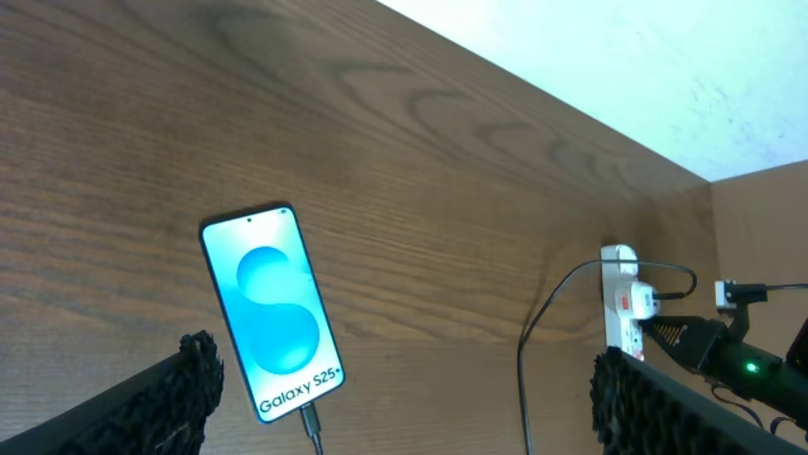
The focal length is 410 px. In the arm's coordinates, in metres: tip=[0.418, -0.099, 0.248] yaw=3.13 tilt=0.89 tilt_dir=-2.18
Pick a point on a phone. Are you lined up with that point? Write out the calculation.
Phone: at (250, 238)
Spot straight below the gripper: (204, 341)
Offset right in the picture: about 0.022 m
Offset up in the picture: about 0.078 m
Picture right, in the arm's axes = (cos(yaw), sin(yaw)) = (cos(3.13), sin(3.13)) = (-1.000, 0.012)
Picture up, in the arm's axes = (-sin(yaw), cos(yaw)) = (-0.012, -1.000)
Move = offset right * picture right + offset up * picture up = 0.022 * (-1.000, 0.012) + 0.078 * (-0.012, -1.000) = (-0.023, -0.078) m
Target = tip + move = (0.418, -0.099) + (-0.023, -0.078) = (0.395, -0.177) m
Distance to move = sqrt((-0.023)^2 + (-0.078)^2) = 0.081 m
Lined up (within 0.02 m)? 0.081 >= 0.02, so no
